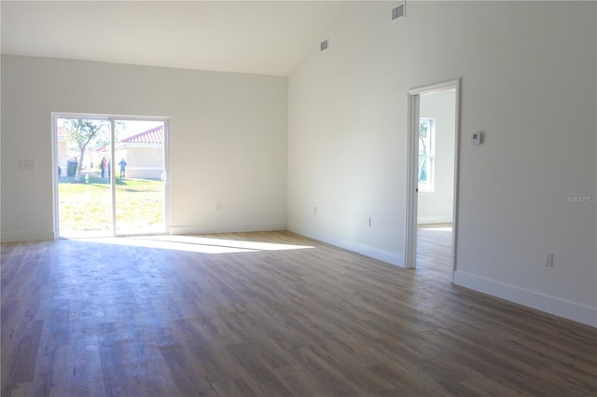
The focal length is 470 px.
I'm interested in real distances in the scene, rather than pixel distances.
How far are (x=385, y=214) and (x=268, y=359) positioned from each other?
11.2 feet

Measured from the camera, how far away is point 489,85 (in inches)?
175

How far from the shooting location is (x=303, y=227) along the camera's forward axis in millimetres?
8312

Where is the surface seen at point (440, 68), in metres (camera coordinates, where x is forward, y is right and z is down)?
(5.07, 1.53, -1.40)

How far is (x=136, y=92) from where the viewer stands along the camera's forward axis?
25.7ft

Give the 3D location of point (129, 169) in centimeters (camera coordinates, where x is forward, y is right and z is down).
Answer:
(795, -285, -50)

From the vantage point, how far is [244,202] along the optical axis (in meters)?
8.73

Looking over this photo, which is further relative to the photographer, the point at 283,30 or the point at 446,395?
the point at 283,30

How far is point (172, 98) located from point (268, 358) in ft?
20.0

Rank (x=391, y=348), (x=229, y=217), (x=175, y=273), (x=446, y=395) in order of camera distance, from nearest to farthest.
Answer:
(x=446, y=395) → (x=391, y=348) → (x=175, y=273) → (x=229, y=217)

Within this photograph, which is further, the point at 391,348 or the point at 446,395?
the point at 391,348

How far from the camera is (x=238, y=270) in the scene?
17.9 feet

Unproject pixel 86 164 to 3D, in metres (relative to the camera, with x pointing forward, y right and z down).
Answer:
(7.71, -3.47, -0.56)

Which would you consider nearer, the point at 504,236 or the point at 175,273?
the point at 504,236

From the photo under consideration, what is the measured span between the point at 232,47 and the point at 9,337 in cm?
561

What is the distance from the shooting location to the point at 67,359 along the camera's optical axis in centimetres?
294

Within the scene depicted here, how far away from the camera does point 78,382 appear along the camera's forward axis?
2.63 meters

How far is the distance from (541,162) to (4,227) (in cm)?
737

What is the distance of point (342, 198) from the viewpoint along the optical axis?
276 inches

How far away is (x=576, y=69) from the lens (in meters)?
3.69

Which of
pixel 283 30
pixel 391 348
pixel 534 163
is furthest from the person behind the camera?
pixel 283 30

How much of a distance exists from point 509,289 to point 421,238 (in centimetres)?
373

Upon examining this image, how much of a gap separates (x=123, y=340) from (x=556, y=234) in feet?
11.4
